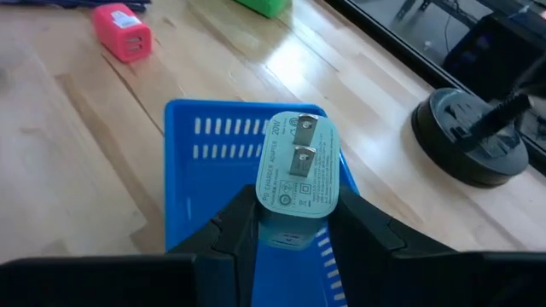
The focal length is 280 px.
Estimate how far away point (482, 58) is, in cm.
200.1
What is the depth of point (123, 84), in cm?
24.8
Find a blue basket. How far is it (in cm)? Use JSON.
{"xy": [215, 129], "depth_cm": 20.0}
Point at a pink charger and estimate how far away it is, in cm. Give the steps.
Location: (124, 34)
Edge pixels: (107, 47), (135, 16)
Size in the image = √((135 - 107)² + (47 - 16)²) = 42 px
Physical size ≈ 3.9 cm
Depth = focal length · physical size / size in the image = 280 · 3.9 / 42 = 26.0 cm
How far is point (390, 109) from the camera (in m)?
0.342
